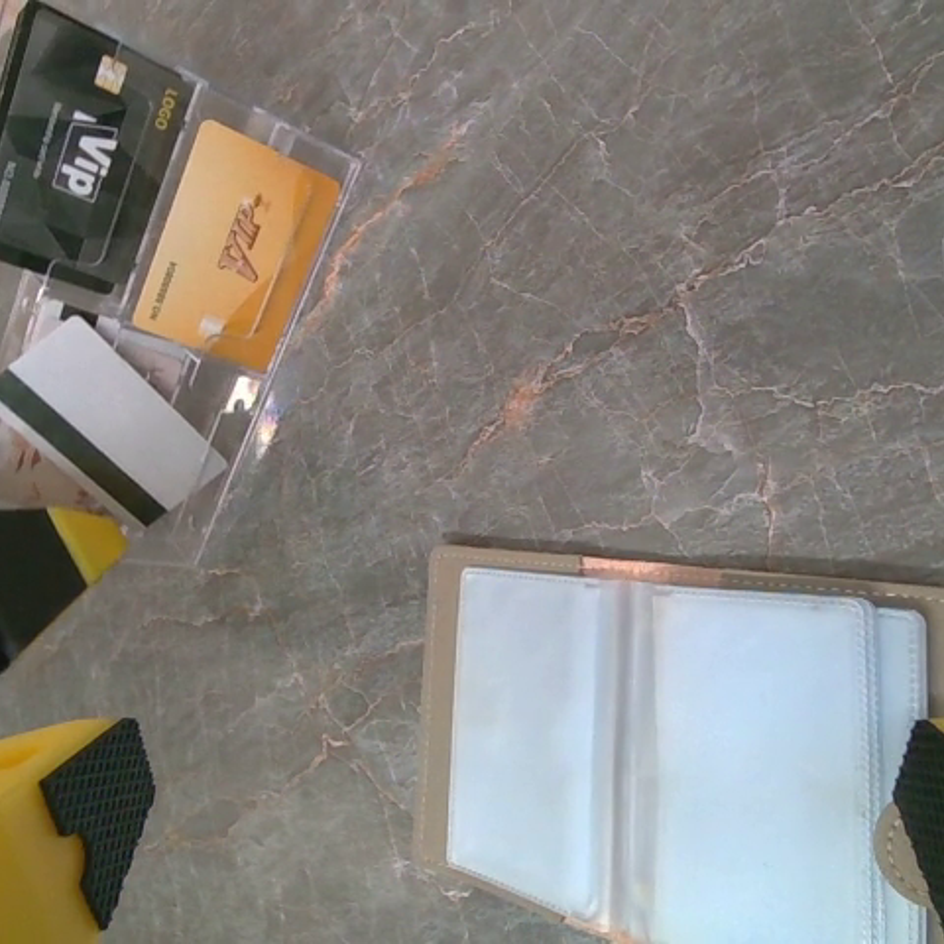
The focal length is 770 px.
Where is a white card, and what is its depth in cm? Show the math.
Pixel: (97, 423)
Edge pixels: (24, 353), (178, 503)
Apparent size = √((178 − 24)² + (503 − 353)²) = 215 px
Physical size ≈ 8.5 cm
Depth = focal length × physical size / apparent size = 770 × 8.5 / 215 = 30.4 cm
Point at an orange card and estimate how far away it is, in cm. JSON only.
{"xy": [236, 236], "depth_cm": 29.7}
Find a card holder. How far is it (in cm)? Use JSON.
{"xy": [669, 748], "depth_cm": 20.0}
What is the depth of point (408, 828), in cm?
26.4
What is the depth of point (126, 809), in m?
0.090
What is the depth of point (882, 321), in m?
0.183
